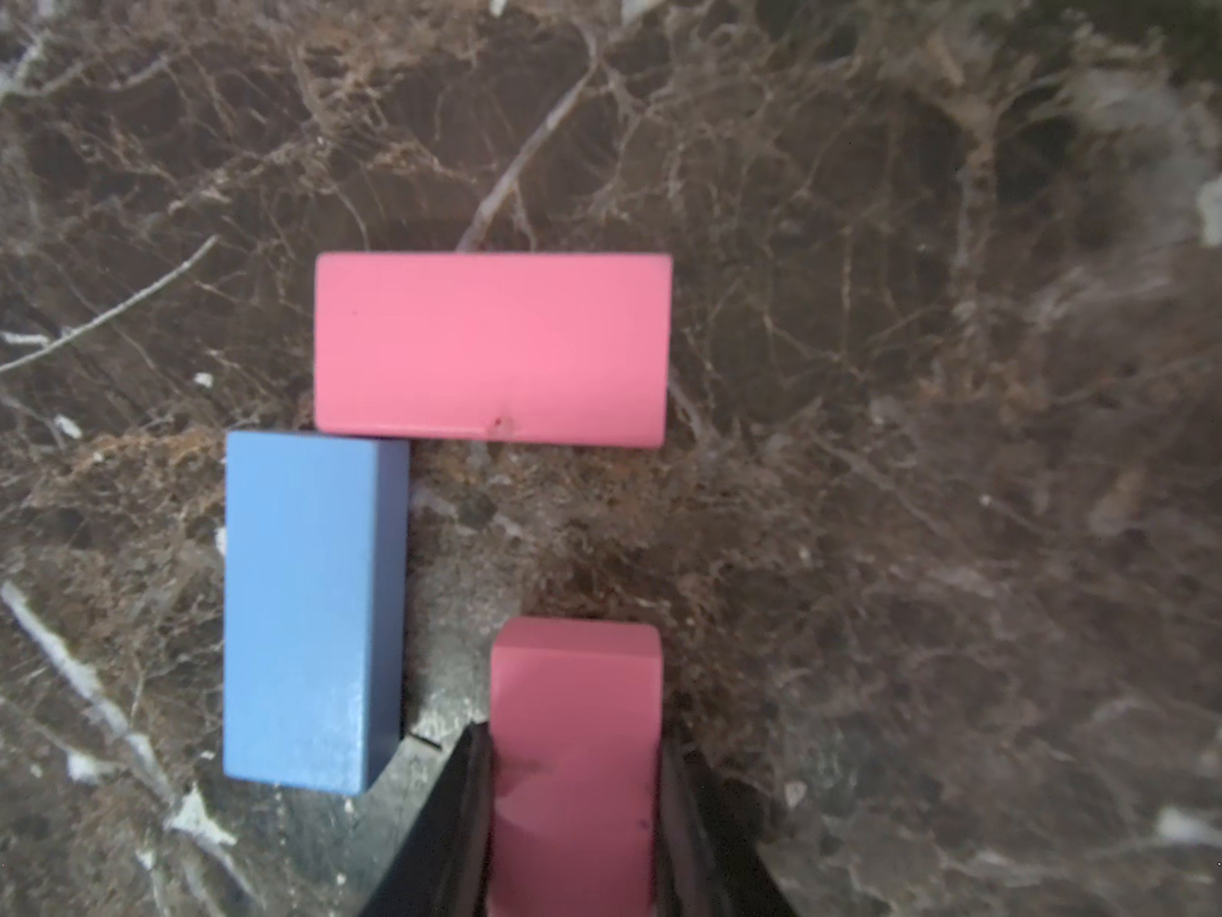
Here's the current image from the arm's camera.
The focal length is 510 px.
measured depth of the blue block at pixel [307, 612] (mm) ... 92
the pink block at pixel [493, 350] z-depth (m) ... 0.085
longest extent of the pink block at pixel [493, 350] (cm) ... 6.0
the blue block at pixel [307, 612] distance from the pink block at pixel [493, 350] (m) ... 0.055
